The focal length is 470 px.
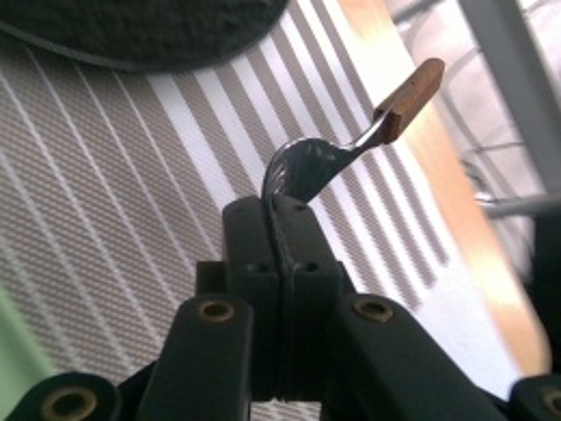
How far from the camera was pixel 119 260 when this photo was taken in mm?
147

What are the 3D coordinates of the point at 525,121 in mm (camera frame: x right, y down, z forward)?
(1185, -434, 2454)

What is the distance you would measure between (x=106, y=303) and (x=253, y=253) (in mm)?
73

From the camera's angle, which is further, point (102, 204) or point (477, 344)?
point (477, 344)

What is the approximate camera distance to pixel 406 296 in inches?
10.67

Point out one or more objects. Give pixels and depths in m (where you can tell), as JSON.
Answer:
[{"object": "fork", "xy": [305, 163]}, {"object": "striped placemat", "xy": [121, 199], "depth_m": 0.151}, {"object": "dark round plate", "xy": [100, 1], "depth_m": 0.153}]

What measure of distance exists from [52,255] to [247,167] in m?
0.09

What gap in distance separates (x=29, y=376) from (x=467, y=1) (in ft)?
7.10

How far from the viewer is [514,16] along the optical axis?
1938mm

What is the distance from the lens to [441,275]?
309 mm

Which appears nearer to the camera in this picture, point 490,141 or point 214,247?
point 214,247

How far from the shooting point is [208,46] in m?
0.18

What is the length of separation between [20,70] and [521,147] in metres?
2.81

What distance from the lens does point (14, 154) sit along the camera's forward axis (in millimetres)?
129

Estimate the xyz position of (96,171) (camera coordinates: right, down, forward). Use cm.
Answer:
(-6.0, -1.3, 14.6)

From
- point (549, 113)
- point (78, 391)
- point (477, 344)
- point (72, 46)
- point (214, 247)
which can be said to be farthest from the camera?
point (549, 113)

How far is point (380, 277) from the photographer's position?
253 mm

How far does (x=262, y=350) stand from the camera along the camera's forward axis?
0.08 m
